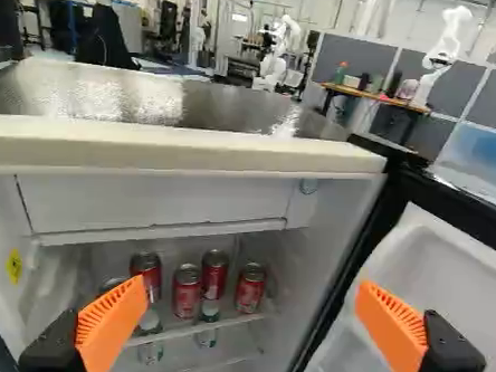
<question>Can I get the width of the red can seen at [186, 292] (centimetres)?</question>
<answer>4.9 centimetres</answer>
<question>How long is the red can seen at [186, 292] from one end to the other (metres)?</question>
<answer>0.115 metres</answer>
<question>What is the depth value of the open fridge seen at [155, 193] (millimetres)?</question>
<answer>326 millimetres</answer>
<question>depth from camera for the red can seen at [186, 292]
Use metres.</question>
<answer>0.493 metres</answer>
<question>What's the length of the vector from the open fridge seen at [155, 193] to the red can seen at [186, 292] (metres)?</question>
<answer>0.233 metres</answer>
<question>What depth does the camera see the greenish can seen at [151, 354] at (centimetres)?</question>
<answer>60.4 centimetres</answer>
